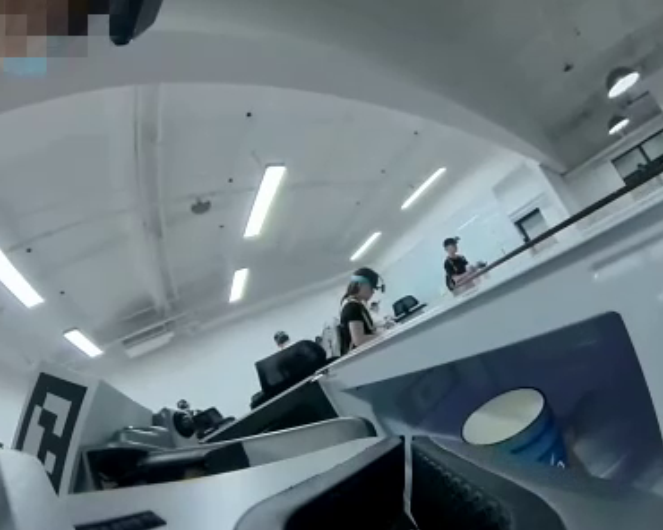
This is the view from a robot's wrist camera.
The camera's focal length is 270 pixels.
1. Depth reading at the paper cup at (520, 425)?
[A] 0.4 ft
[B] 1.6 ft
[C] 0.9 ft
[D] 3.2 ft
[A] 0.4 ft
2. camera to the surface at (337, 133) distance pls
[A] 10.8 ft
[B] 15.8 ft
[A] 10.8 ft
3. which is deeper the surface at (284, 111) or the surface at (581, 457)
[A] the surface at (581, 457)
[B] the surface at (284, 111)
[B] the surface at (284, 111)
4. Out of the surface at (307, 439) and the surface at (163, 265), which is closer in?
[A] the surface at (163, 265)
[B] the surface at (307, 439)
[B] the surface at (307, 439)
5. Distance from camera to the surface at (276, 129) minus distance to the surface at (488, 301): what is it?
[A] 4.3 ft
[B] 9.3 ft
[B] 9.3 ft
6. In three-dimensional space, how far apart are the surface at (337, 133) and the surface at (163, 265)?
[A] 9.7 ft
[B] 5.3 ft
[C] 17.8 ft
[A] 9.7 ft
